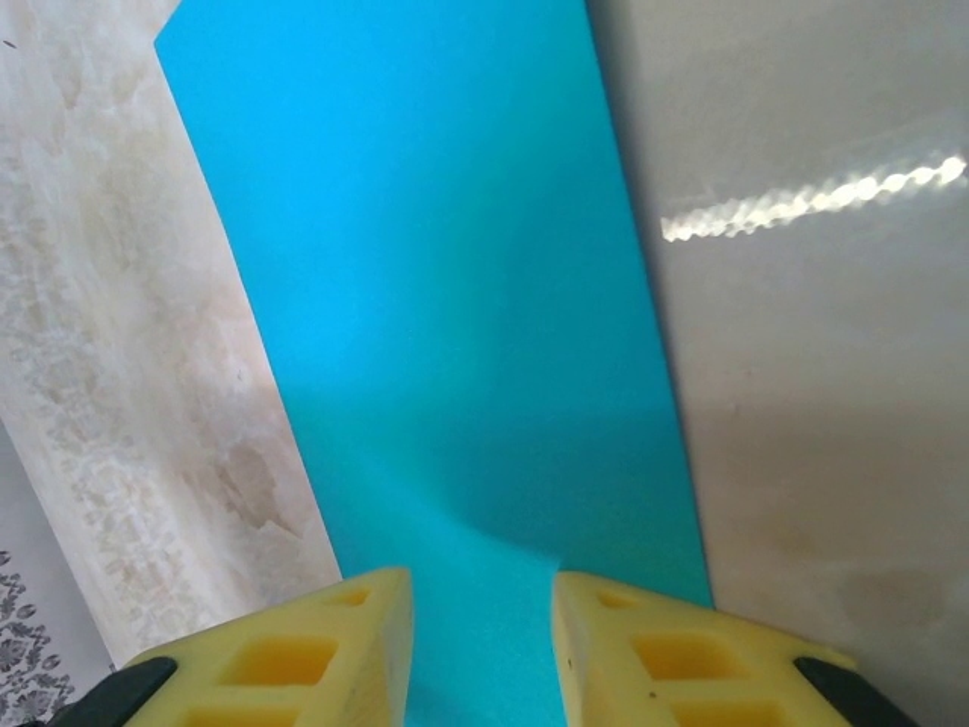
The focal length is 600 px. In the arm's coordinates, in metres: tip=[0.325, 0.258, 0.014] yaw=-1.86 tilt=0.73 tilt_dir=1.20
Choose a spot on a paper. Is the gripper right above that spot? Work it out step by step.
Paper: pixel (454, 273)
Going straight down, the gripper lands at: (513, 574)
Offset right in the picture ~ -0.010 m
Offset up in the picture ~ 0.049 m
Picture right, in the arm's axes = (cos(yaw), sin(yaw)) = (cos(-1.86), sin(-1.86)) = (-0.285, -0.958)
Picture up, in the arm's axes = (-sin(yaw), cos(yaw)) = (0.958, -0.285)
Move = offset right * picture right + offset up * picture up = -0.010 * (-0.285, -0.958) + 0.049 * (0.958, -0.285) = (0.050, -0.004) m
New position = tip + move = (0.325, 0.258) + (0.050, -0.004) = (0.375, 0.254) m
Length of the move = sqrt(0.050**2 + (-0.004)**2) = 0.050 m
Lined up (within 0.02 m)? 0.050 >= 0.02, so no
